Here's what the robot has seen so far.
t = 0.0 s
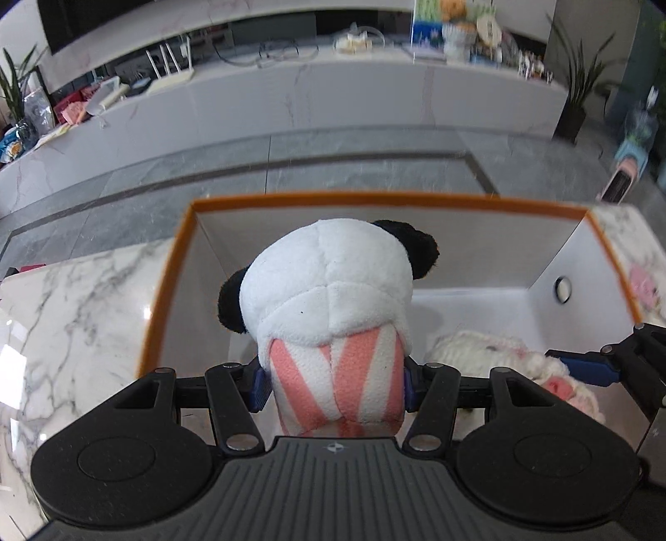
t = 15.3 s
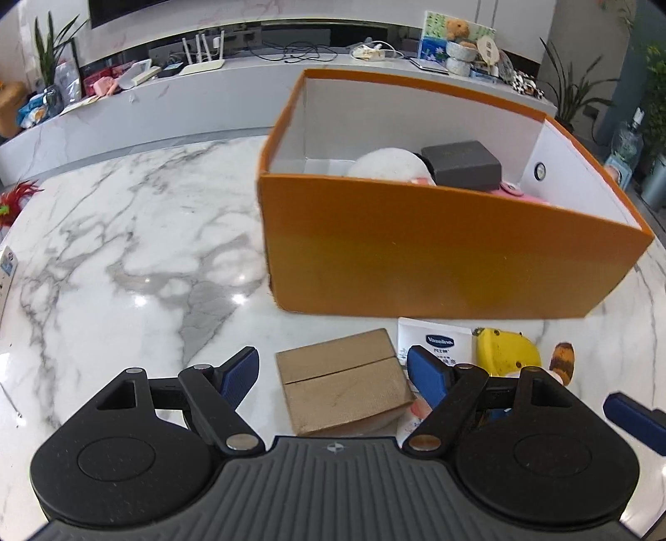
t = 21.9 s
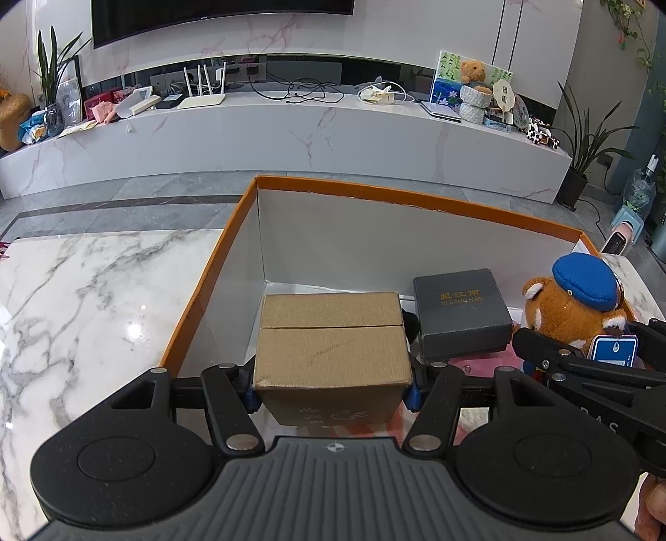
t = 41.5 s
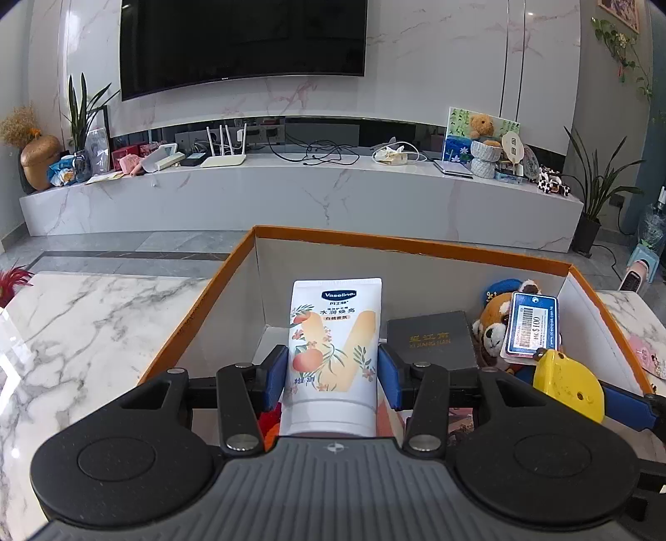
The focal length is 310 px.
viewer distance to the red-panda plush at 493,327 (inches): 8.3
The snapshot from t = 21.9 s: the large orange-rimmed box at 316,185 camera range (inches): 8.5
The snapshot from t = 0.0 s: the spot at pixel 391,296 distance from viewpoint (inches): 4.2
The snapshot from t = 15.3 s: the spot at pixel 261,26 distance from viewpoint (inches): 42.2
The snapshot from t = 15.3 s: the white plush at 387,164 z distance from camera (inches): 9.3
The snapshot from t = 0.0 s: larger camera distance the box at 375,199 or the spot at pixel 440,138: spot at pixel 440,138
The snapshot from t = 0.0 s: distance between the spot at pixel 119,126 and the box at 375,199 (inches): 52.7
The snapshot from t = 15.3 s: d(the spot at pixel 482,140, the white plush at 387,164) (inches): 6.6
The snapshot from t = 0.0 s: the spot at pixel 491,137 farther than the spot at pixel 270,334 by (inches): 41.7
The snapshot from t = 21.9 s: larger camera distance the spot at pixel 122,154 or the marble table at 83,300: spot at pixel 122,154
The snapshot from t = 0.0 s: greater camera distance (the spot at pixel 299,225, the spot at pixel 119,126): spot at pixel 119,126
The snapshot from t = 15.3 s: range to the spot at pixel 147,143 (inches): 47.4
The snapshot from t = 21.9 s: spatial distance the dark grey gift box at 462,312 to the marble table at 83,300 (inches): 14.7
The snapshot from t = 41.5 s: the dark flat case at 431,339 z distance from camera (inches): 9.6
